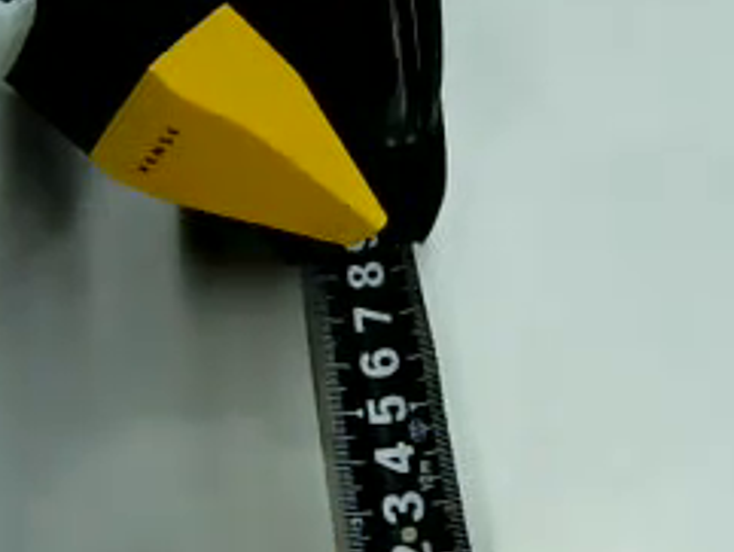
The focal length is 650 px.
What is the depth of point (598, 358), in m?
0.14
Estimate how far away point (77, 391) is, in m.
0.14
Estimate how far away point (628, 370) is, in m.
0.14
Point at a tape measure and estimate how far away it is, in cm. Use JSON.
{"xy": [385, 428], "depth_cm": 11.6}
